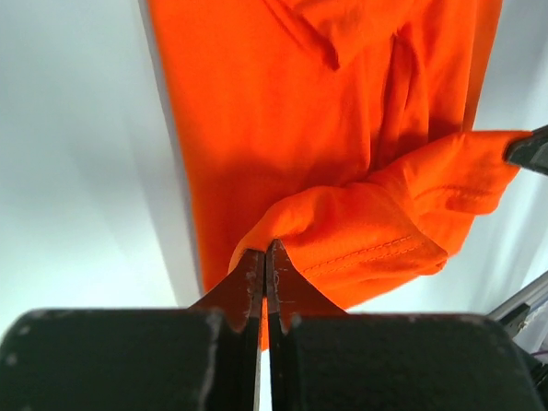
depth of the point at column 266, row 78 ... 6.0 inches
the point at column 352, row 265 distance from viewpoint ... 6.9 inches
viewer distance to the point at column 468, row 345 ... 1.3 inches
the point at column 133, row 297 camera depth ... 7.0 inches
proximity winner the point at column 473, row 290 vs the point at column 267, row 52 ... the point at column 267, row 52
the point at column 168, row 143 camera depth ... 5.9 inches
